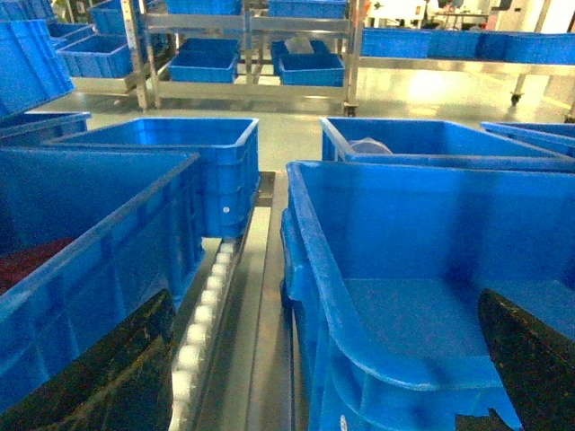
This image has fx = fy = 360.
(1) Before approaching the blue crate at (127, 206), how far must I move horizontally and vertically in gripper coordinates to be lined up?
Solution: left 15.6 cm and down 8.0 cm
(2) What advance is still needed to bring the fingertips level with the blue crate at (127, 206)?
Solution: 20.7 cm
